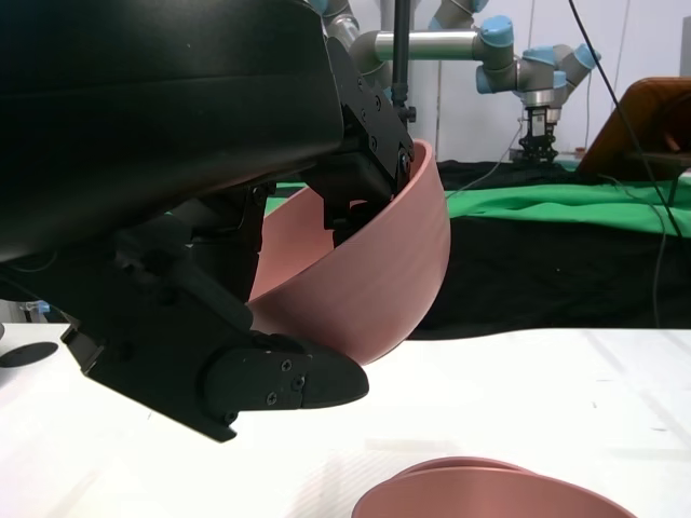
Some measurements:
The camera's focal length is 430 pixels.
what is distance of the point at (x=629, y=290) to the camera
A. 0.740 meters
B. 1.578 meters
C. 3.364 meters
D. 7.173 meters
A
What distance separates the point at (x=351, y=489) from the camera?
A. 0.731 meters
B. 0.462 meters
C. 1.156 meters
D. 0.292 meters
D
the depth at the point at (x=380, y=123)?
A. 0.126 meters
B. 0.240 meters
A
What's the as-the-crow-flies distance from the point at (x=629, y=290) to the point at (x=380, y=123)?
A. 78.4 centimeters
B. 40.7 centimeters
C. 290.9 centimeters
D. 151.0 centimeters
A
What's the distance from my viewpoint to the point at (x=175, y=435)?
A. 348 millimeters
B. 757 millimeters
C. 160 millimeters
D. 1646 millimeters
A
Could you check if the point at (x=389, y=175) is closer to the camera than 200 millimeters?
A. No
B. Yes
B
